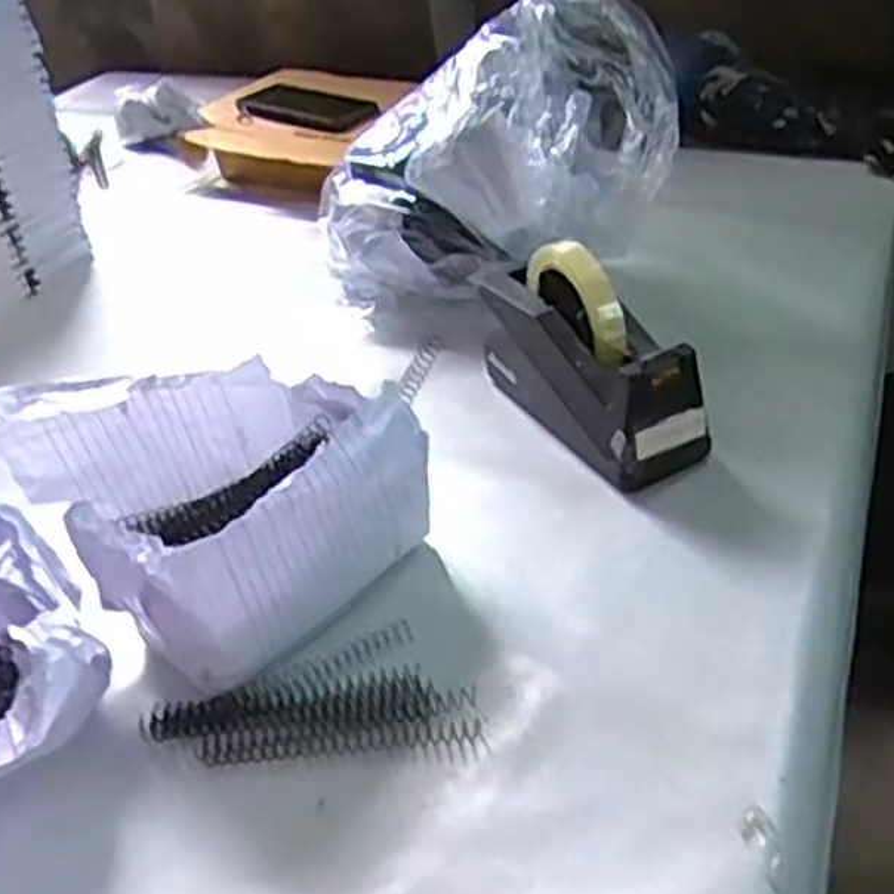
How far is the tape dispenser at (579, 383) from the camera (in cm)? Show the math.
Opposite edges: (487, 272), (695, 465)
Actual span ≈ 20.6 cm
Span in the image = √((695 - 487)² + (465 - 272)²) = 284 px
Focal length ≈ 1010 px
Distance = focal length · actual span / span in the image = 1010 · 20.6 / 284 = 73.3 cm
